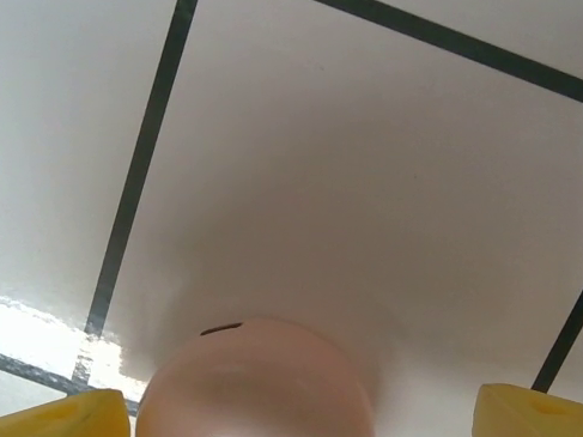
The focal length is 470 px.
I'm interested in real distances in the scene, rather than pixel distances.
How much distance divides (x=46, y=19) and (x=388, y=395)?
0.108 m

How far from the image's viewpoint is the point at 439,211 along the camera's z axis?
3.89 inches

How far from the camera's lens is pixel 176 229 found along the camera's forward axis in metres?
0.102

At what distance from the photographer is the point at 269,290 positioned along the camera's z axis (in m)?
0.103

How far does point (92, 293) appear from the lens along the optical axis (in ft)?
0.344

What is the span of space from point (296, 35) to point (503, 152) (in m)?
0.048

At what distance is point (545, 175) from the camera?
0.317 feet

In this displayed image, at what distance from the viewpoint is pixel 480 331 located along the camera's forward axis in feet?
0.338

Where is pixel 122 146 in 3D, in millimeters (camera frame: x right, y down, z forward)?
(-35, -15, 99)

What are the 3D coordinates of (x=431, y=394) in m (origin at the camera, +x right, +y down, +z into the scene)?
(0.032, 0.040, 0.106)

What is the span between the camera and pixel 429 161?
0.097 m

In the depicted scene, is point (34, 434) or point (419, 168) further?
point (419, 168)

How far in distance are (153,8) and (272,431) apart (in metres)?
0.084

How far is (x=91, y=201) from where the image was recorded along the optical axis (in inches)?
3.99

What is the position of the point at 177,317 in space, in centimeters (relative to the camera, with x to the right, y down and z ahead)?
(-2.6, 2.2, 10.5)

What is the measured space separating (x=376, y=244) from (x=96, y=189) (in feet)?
0.200

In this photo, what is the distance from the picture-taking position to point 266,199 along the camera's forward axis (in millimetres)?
100

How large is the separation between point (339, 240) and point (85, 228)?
5.5 centimetres

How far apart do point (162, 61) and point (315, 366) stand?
68mm

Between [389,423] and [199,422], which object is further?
[389,423]
